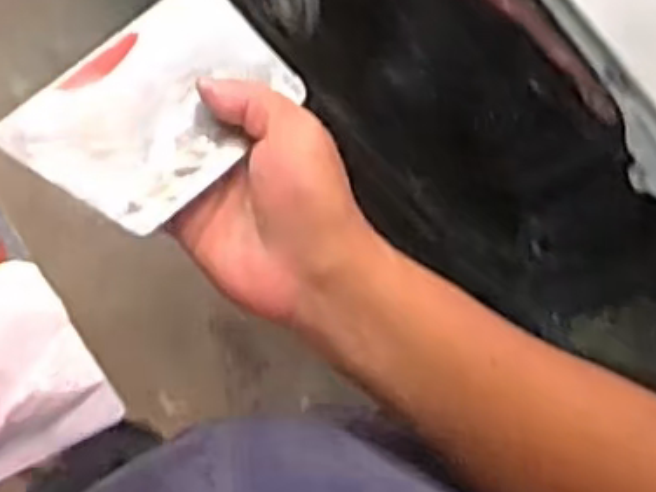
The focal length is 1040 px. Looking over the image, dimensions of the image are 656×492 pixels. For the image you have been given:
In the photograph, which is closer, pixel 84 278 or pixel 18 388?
pixel 18 388

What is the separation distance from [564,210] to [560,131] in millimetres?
91

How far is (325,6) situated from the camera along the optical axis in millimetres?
1080

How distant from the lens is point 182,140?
0.51 m

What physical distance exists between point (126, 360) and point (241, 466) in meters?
1.08

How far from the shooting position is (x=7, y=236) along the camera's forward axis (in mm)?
440

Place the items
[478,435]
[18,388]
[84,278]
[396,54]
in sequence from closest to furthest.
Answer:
[18,388]
[478,435]
[396,54]
[84,278]

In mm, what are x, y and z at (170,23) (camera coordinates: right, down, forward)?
(-82, -115, 532)

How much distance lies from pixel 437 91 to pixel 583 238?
21.5cm

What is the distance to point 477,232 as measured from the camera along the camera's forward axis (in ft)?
3.82

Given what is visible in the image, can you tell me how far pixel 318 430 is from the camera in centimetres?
51.3

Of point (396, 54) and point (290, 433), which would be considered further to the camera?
point (396, 54)

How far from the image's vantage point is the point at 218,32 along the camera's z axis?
1.739 feet

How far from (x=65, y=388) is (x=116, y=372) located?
1125mm

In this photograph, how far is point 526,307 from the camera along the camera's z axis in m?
1.18

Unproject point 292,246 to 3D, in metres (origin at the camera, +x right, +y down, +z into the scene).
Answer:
(-0.017, 0.000, 0.480)

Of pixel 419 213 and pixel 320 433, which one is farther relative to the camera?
pixel 419 213

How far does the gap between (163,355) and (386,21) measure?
65.8 cm

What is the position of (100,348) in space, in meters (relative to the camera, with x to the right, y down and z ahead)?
(-0.339, 0.152, 1.531)

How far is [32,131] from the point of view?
0.50 m

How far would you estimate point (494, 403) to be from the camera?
18.51 inches

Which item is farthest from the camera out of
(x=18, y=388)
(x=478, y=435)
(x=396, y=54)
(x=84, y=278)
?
(x=84, y=278)

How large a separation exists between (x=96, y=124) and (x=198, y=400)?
1.05 meters
